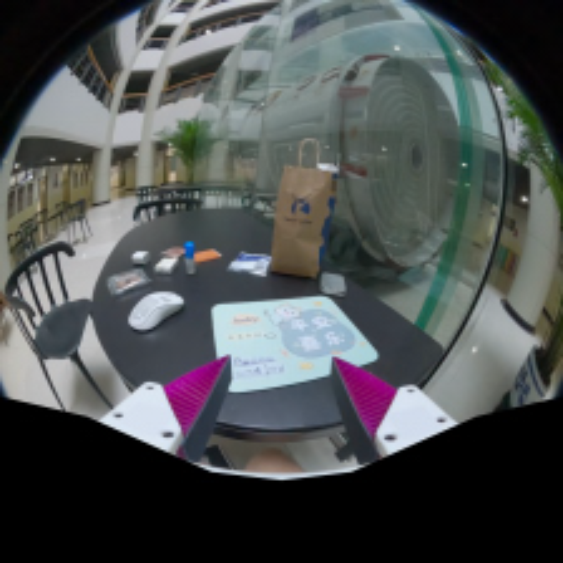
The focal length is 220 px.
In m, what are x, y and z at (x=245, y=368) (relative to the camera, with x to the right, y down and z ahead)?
(-0.054, 0.128, 0.300)

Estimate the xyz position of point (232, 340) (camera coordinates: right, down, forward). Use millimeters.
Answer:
(-82, 99, 350)

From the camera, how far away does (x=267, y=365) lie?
1.016 feet

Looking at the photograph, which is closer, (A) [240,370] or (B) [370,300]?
(A) [240,370]

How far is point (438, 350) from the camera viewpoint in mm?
352

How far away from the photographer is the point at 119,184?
5328 millimetres

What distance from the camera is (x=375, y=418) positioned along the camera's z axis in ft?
0.260

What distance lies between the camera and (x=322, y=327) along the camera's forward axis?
0.405 metres

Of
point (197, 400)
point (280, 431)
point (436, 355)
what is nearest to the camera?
point (197, 400)

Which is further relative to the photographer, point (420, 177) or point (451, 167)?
point (420, 177)

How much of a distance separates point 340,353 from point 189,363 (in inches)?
9.50

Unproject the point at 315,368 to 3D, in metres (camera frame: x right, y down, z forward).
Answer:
(0.051, 0.133, 0.313)

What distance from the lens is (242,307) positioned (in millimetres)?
437

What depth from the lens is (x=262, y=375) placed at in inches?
11.48

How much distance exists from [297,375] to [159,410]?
0.248 m

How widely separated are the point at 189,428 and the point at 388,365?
34.1 cm

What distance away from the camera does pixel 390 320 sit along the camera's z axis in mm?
443

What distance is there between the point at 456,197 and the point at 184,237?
903 mm

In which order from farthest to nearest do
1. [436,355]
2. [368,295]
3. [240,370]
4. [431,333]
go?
[368,295], [431,333], [436,355], [240,370]

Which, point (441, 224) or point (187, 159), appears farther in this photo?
point (187, 159)

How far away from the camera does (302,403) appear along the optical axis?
0.255 metres

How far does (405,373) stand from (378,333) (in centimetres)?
11.1

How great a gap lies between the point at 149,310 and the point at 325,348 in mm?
321
